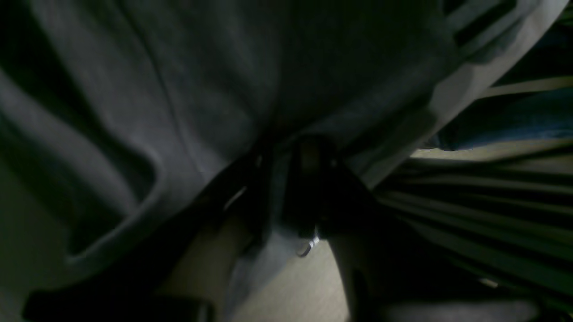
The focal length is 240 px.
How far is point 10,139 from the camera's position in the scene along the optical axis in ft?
0.246
